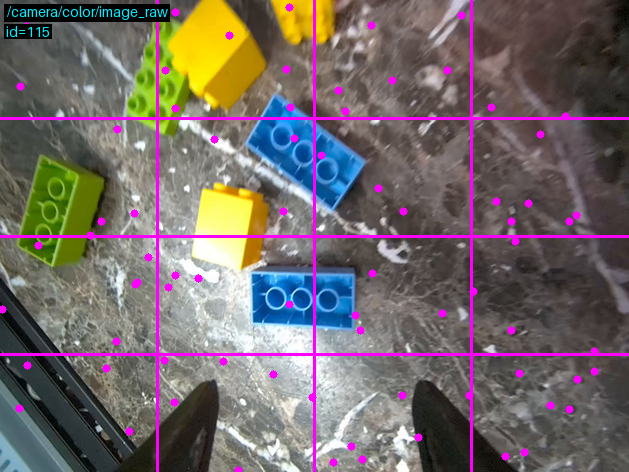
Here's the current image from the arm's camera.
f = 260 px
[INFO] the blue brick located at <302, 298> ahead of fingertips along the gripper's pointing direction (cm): 7.2
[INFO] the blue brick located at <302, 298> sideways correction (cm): 0.5 left
